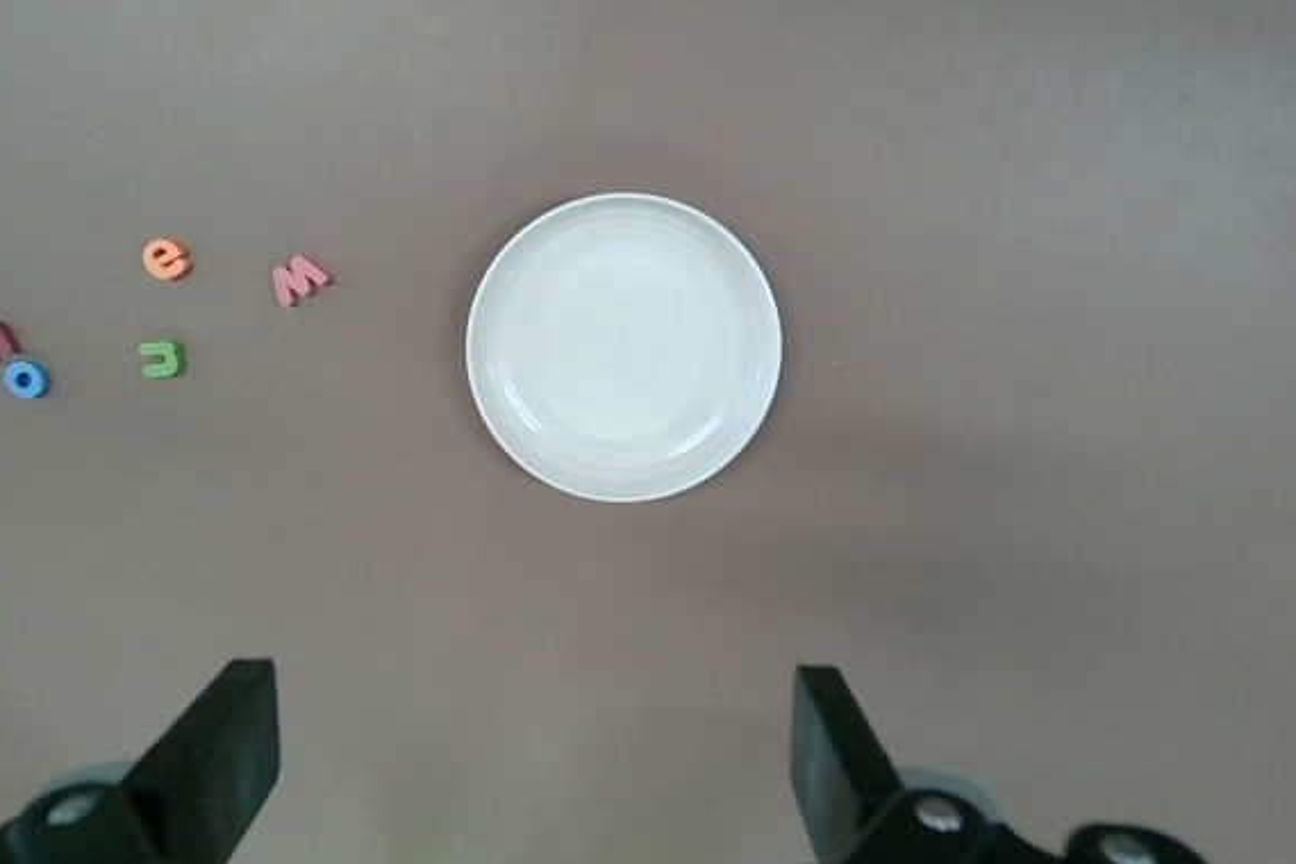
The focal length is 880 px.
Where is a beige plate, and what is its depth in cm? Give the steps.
Pixel: (626, 346)
Endpoints: (464, 347), (783, 347)
Size in pixels = 783 - 464 = 319 px
True size ≈ 20.0 cm
Depth = focal length · true size / size in pixels = 880 · 20.0 / 319 = 55.2 cm
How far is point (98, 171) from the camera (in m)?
0.558
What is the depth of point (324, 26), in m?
0.537
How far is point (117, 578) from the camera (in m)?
0.617
